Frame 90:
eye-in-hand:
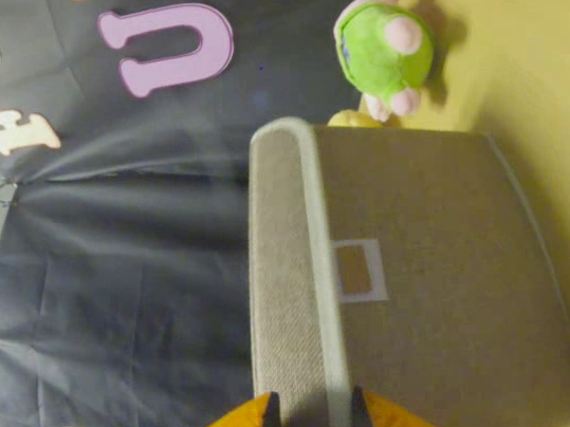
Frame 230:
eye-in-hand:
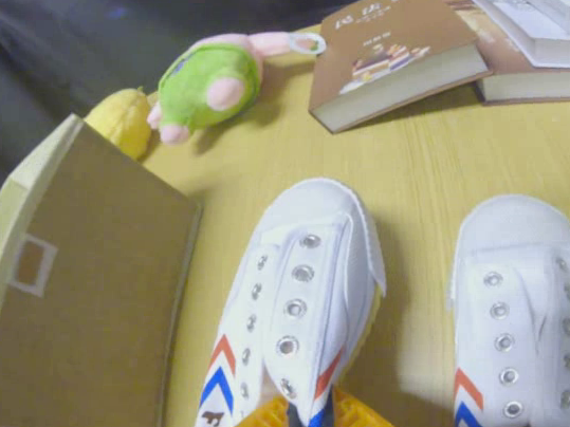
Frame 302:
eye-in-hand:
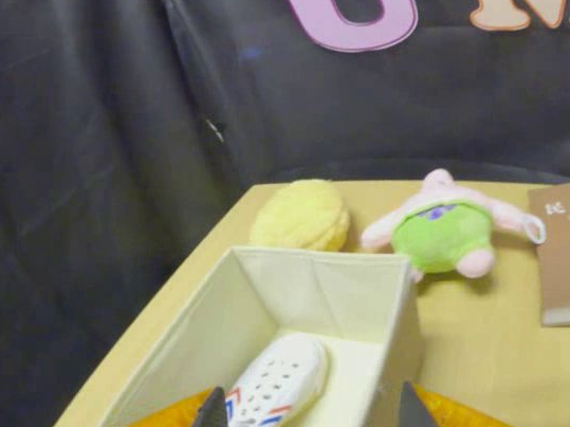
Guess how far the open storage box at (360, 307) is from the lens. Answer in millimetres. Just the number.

321

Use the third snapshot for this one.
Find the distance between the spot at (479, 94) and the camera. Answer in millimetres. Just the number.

597

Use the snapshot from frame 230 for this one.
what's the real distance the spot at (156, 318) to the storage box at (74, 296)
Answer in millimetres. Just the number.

87

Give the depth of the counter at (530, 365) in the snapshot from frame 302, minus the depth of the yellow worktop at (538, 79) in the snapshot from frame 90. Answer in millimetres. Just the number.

79

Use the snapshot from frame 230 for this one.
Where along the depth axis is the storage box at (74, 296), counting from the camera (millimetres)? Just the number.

214

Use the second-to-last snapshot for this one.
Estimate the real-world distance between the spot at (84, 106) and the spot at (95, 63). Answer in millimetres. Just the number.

180

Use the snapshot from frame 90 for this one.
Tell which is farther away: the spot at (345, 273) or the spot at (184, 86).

spot at (184, 86)

